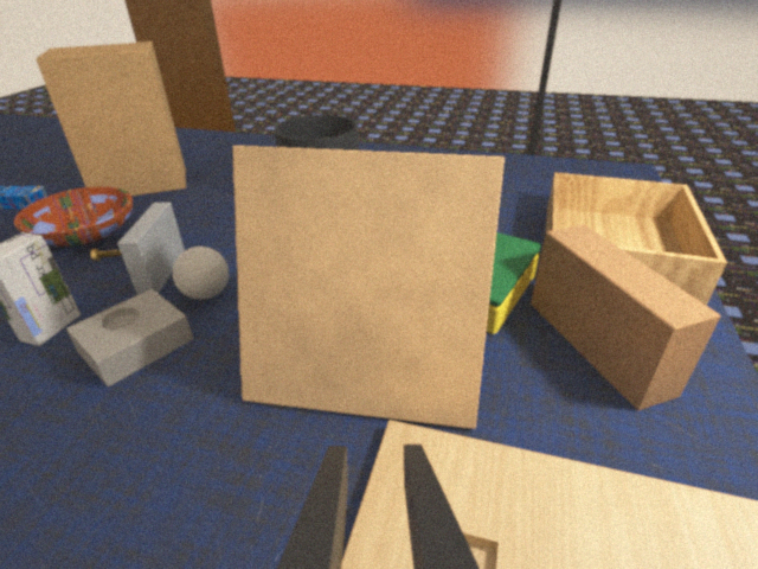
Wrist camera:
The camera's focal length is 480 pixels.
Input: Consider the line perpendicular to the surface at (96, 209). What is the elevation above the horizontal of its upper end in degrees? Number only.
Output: 51
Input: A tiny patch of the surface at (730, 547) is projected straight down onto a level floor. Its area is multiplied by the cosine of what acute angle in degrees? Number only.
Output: 0
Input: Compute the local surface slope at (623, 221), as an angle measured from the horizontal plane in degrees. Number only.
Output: 2
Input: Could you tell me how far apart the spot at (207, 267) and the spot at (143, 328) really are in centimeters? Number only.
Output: 6.7
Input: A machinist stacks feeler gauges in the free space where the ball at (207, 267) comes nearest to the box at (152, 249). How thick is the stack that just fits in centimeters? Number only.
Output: 2.0
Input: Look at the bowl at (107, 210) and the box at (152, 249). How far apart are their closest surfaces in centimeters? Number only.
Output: 5.5
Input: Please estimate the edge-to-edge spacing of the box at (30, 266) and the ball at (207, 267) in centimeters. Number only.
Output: 7.6
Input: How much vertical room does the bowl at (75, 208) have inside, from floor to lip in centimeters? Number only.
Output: 2.5
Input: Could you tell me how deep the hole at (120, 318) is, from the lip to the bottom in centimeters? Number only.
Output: 0.7
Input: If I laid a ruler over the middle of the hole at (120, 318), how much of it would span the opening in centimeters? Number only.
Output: 2.6
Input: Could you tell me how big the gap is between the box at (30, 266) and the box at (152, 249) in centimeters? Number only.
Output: 4.3
